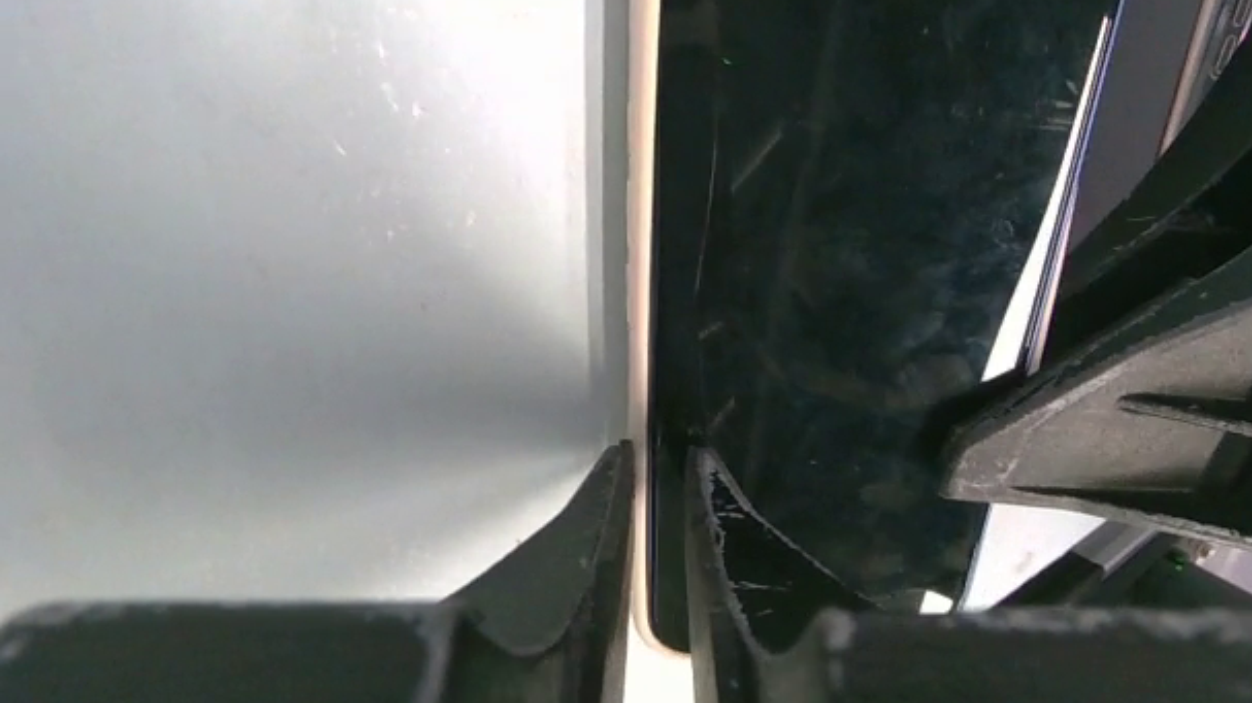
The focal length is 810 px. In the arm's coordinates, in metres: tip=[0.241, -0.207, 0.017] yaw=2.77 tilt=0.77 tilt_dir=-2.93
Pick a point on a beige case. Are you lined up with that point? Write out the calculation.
Beige case: pixel (640, 258)
Where the gripper would land if lowered vertically: (654, 462)
Gap right in the image ≈ 0.000 m
Gap up in the image ≈ 0.040 m
Image right, in the arm's axes = (cos(yaw), sin(yaw)) = (cos(2.77), sin(2.77)) = (-0.932, 0.363)
Image up, in the arm's axes = (-sin(yaw), cos(yaw)) = (-0.363, -0.932)
Move = gap right × image right + gap up × image up = 0.000 × (-0.932, 0.363) + 0.040 × (-0.363, -0.932) = (-0.015, -0.037) m
Target = tip + move = (0.241, -0.207) + (-0.015, -0.037) = (0.226, -0.244) m
Distance to move = √((-0.015)² + (-0.037)²) = 0.040 m
Lined up (within 0.02 m)? 0.040 ≥ 0.02, so no
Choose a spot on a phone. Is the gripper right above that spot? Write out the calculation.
Phone: pixel (873, 48)
Where the gripper would land if lowered vertically: (654, 462)
Gap right in the image ≈ 0.031 m
Gap up in the image ≈ 0.071 m
Image right, in the arm's axes = (cos(yaw), sin(yaw)) = (cos(2.77), sin(2.77)) = (-0.932, 0.363)
Image up, in the arm's axes = (-sin(yaw), cos(yaw)) = (-0.363, -0.932)
Move = gap right × image right + gap up × image up = 0.031 × (-0.932, 0.363) + 0.071 × (-0.363, -0.932) = (-0.055, -0.055) m
Target = tip + move = (0.241, -0.207) + (-0.055, -0.055) = (0.186, -0.262) m
Distance to move = √((-0.055)² + (-0.055)²) = 0.078 m
Lined up (within 0.02 m)? 0.078 ≥ 0.02, so no
